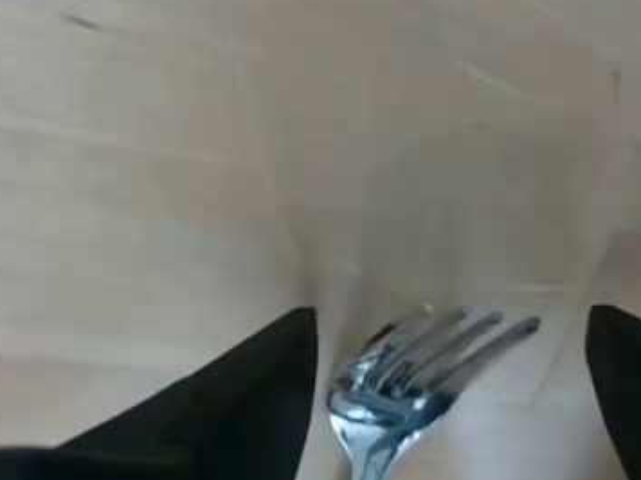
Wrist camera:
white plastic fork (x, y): Not found
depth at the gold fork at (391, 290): No gold fork in this image
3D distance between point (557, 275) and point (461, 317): 2.0cm
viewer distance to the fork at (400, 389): 11.6cm
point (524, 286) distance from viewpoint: 10.8cm
